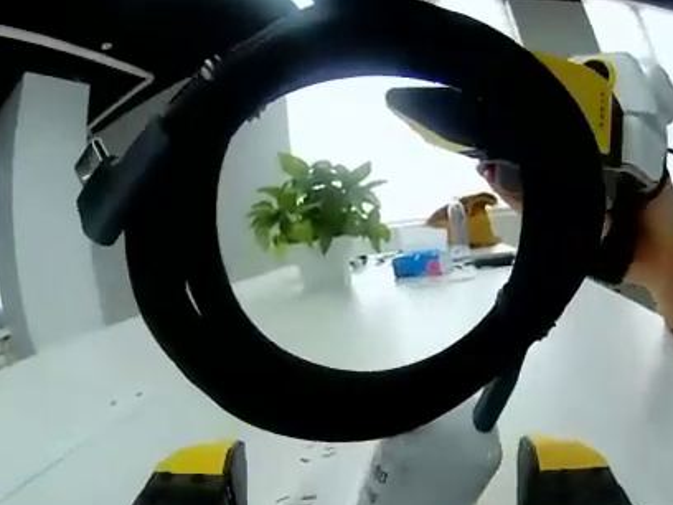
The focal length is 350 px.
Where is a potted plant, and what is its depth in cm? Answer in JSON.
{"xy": [310, 217], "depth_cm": 78.4}
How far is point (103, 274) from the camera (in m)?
2.40
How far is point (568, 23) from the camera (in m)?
1.71
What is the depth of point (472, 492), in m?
0.09
